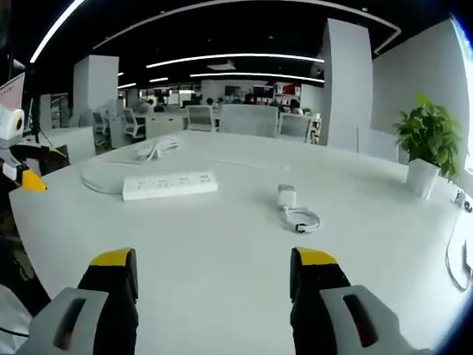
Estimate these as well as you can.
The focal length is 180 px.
What's the overall length of the white power strip seen at (185, 183)? It's about 0.202 metres long.
the depth at the white power strip seen at (185, 183)? About 0.380 metres from the camera.
